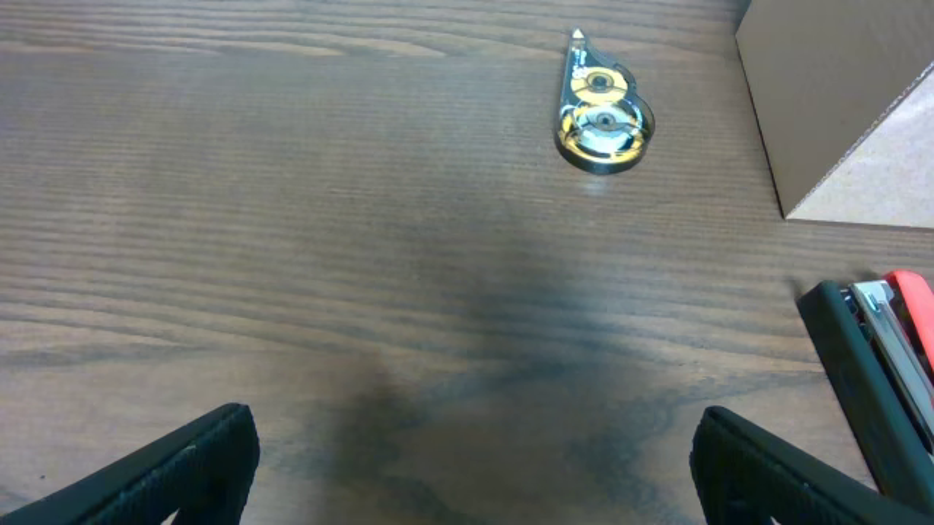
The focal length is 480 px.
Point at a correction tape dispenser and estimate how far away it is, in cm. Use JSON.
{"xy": [599, 114], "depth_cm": 23.2}
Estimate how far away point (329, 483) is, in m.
0.166
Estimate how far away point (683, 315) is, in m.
0.193
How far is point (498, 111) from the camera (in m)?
0.252
